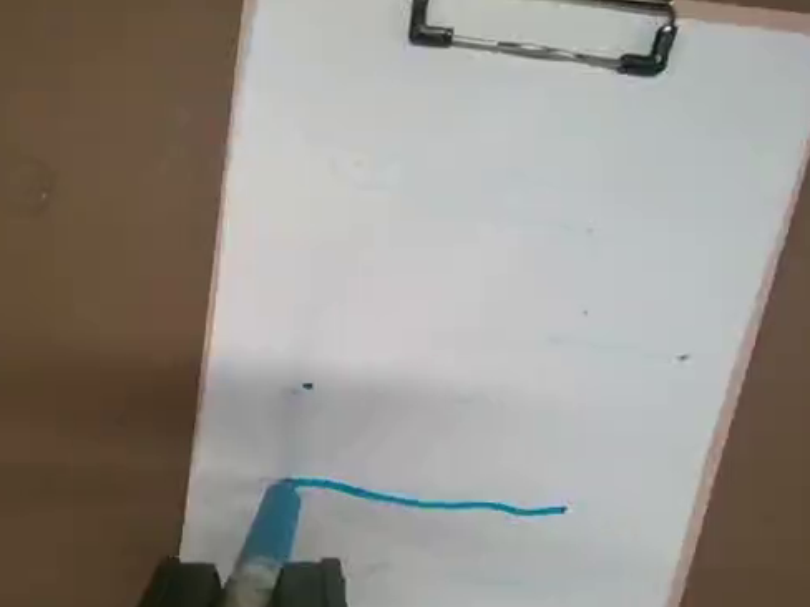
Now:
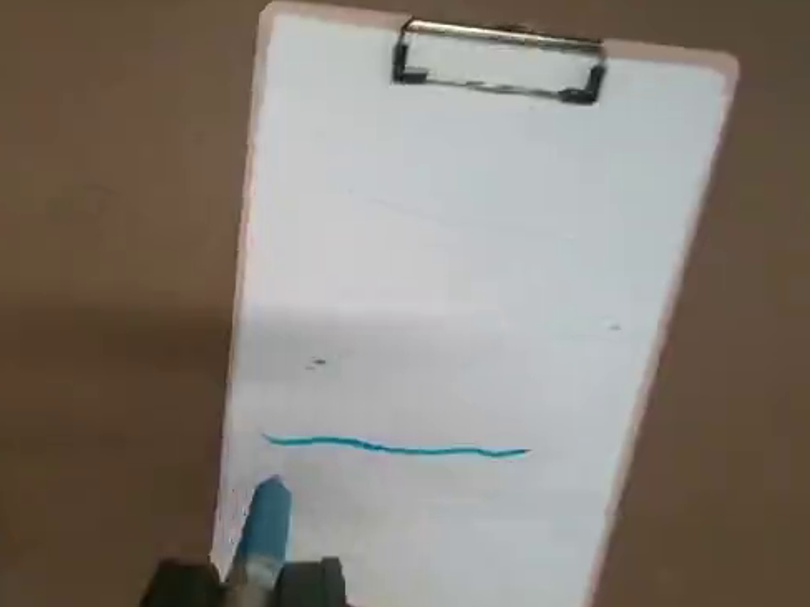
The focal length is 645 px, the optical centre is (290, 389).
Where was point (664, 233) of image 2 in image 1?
[747, 239]
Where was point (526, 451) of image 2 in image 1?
[567, 509]
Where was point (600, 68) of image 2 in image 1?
[669, 31]
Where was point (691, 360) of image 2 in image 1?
[778, 402]
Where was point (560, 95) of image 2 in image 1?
[619, 63]
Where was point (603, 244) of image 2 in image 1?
[668, 251]
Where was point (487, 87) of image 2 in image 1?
[525, 50]
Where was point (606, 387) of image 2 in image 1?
[670, 432]
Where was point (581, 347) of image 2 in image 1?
[639, 380]
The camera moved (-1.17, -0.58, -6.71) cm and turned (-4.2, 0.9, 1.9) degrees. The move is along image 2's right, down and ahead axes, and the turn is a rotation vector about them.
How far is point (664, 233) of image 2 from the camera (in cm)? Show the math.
In image 1: (747, 239)
Lens distortion: small
Corrected for the turn = (747, 239) rotated by (4.2, -0.9, -1.9) degrees = (735, 175)
Shift in x = 735 − 664 = 71 px
Pixels from centre = 735 − 290 = 445 px
Depth = (focal length × move right − pixels from centre × move ahead) ÷ shift = (645 × (-1.17) − 445 × (-6.71)) ÷ 71 = (-754.65 − (-2985.95)) ÷ 71 = 2231.3 ÷ 71 = 31.4 cm
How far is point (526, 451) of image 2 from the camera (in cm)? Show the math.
In image 1: (567, 509)
Lens distortion: small
Corrected for the turn = (567, 509) rotated by (4.2, -0.9, -1.9) degrees = (555, 451)
Shift in x = 555 − 526 = 29 px
Pixels from centre = 555 − 290 = 265 px
Depth = (focal length × move right − pixels from centre × move ahead) ÷ shift = (645 × (-1.17) − 265 × (-6.71)) ÷ 29 = (-754.65 − (-1778.15)) ÷ 29 = 1023.5 ÷ 29 = 35.3 cm
